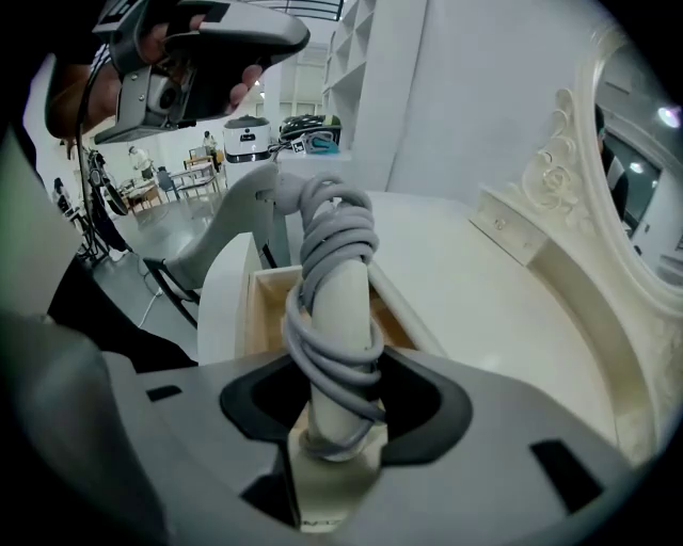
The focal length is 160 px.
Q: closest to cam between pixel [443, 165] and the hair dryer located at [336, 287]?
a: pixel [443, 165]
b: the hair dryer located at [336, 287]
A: b: the hair dryer located at [336, 287]
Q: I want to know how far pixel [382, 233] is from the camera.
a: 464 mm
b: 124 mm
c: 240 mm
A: c: 240 mm
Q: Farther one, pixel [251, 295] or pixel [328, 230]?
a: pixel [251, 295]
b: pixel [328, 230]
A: a: pixel [251, 295]
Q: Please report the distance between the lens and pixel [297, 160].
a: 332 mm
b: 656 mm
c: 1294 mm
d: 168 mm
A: b: 656 mm
